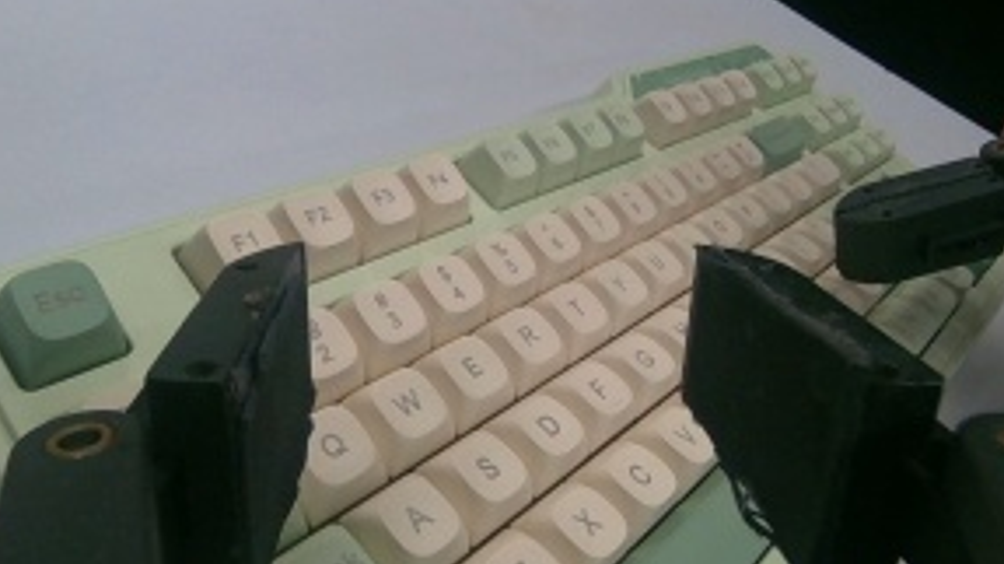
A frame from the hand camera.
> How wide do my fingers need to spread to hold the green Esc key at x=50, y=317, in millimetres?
19 mm
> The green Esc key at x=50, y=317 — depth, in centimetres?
13 cm
